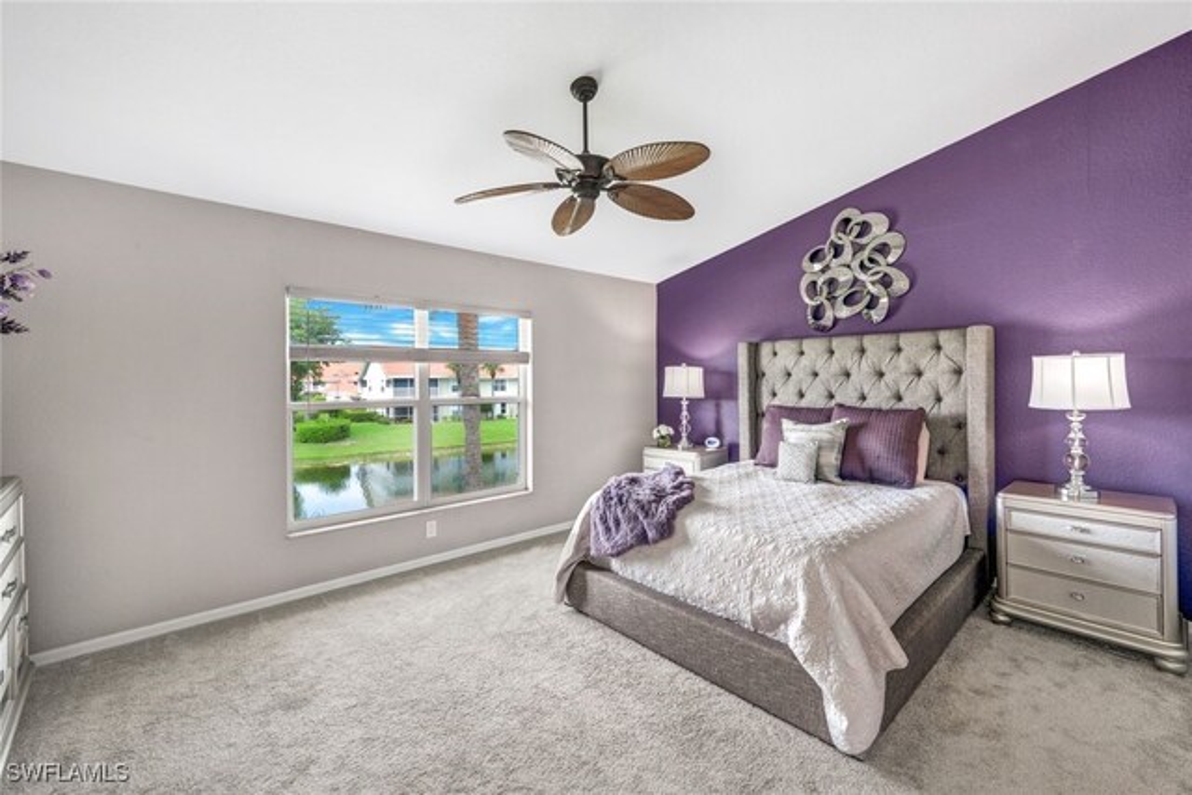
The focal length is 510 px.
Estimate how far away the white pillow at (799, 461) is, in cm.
308.0
